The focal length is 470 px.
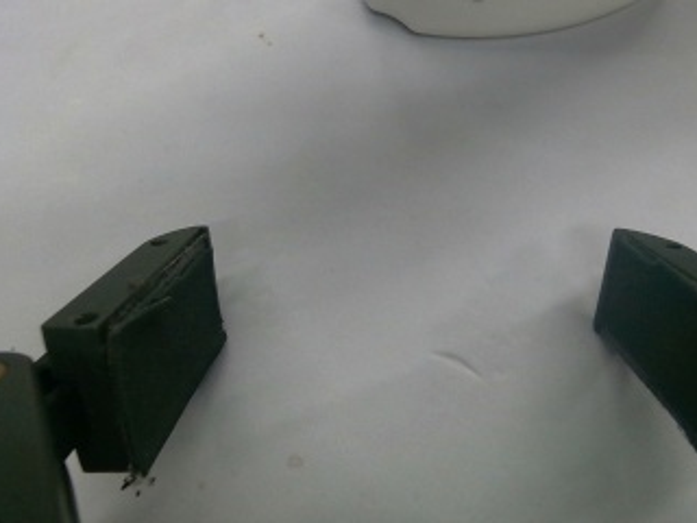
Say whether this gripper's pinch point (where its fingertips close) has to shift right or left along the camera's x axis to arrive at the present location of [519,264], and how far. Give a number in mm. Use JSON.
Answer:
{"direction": "right", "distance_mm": 22}

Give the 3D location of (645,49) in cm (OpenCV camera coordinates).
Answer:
(8.7, -6.3, 13.3)

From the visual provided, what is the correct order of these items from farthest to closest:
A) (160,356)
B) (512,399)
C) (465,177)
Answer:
1. (465,177)
2. (512,399)
3. (160,356)

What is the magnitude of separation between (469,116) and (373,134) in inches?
1.04

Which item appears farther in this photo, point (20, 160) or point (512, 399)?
point (20, 160)

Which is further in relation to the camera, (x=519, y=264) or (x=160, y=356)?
(x=519, y=264)

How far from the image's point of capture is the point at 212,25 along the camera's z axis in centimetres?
14.2

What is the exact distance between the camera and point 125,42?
0.460ft

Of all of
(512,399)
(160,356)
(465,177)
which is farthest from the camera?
(465,177)

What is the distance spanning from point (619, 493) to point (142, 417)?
8.6cm

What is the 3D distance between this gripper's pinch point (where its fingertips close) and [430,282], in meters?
0.005

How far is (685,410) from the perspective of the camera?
7.0 centimetres

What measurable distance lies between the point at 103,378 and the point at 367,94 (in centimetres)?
9.6

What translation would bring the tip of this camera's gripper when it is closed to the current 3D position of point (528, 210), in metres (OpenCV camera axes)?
(0.027, -0.015, 0.002)

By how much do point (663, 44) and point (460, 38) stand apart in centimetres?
6.0

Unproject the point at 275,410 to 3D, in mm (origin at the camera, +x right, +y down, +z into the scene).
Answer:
(-15, 30, 97)

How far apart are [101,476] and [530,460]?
82 mm

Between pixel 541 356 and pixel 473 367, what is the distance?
0.049ft

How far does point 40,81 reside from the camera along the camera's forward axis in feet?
0.443

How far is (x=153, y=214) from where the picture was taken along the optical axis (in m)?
0.116

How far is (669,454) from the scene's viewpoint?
0.089 metres

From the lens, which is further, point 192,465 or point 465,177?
point 465,177

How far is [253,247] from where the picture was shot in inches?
4.40

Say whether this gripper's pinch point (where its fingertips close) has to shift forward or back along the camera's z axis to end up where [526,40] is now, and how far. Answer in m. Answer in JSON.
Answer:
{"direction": "forward", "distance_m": 0.025}

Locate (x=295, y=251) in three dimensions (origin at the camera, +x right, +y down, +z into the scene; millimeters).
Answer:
(-12, -2, 111)

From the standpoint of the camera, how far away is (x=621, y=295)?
3.34 inches

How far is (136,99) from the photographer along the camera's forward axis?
0.431ft
